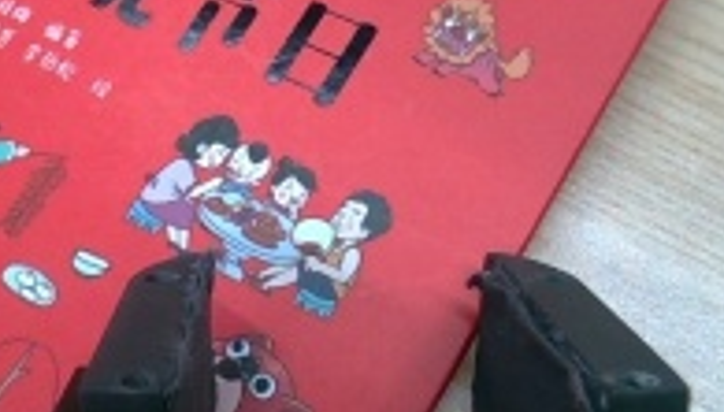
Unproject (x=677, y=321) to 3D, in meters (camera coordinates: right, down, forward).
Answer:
(0.044, 0.016, 0.118)

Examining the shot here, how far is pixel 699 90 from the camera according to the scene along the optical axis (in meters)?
0.130

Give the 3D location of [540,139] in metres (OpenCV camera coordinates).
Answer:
(0.022, -0.008, 0.106)

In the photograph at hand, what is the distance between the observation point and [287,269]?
10.1 centimetres

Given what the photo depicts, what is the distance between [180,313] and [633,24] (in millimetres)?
76

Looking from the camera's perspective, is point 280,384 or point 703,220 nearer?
point 280,384

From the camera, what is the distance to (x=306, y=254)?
10.1 cm

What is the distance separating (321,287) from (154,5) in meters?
0.054

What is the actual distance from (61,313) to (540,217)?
0.204 ft

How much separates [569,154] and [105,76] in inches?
2.61

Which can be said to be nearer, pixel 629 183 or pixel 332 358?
pixel 332 358

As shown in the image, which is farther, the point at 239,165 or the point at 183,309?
the point at 239,165

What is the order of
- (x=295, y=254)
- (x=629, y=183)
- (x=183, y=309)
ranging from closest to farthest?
(x=183, y=309) < (x=295, y=254) < (x=629, y=183)

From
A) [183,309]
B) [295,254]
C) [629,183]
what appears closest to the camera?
[183,309]

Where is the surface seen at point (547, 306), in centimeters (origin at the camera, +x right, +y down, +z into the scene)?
(1.8, 1.0, 8.1)

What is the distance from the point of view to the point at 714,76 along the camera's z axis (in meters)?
0.131

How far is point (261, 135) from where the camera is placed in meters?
0.110

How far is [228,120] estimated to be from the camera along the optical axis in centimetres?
11.1

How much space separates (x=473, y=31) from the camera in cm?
11.4

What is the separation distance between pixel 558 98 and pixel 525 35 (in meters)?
0.011

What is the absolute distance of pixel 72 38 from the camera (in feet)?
0.401

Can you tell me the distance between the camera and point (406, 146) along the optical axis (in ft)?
0.349

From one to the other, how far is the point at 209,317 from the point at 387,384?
0.88 inches
